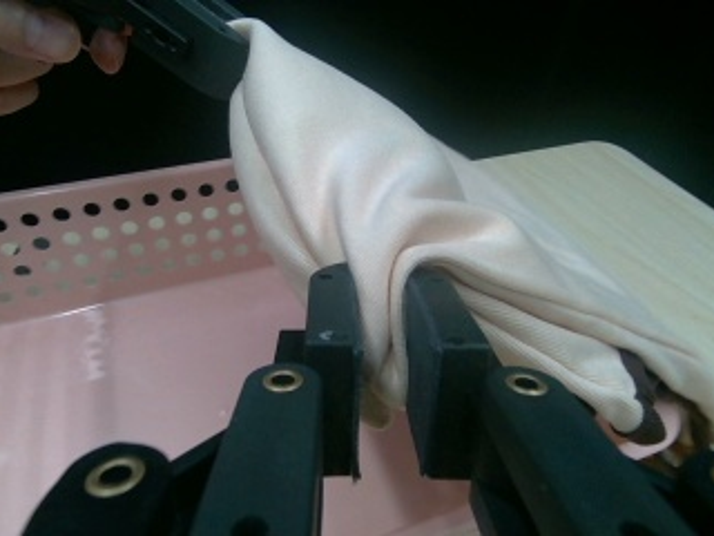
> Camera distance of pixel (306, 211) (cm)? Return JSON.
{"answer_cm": 11}
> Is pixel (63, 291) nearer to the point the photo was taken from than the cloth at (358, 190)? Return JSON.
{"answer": false}
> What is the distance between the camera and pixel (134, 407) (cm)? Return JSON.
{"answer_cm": 24}
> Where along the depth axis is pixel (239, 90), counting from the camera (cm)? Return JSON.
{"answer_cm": 16}
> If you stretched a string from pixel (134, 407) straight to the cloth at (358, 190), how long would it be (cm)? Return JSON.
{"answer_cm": 19}
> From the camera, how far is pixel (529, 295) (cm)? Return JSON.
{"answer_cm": 10}
